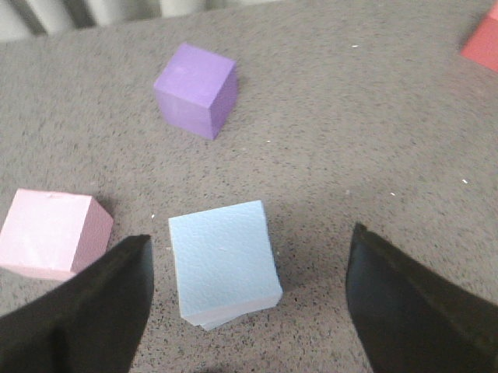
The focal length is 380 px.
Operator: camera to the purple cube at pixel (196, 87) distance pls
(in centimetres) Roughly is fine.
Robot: 36 centimetres
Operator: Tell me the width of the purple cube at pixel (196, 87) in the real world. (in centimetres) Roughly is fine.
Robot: 8 centimetres
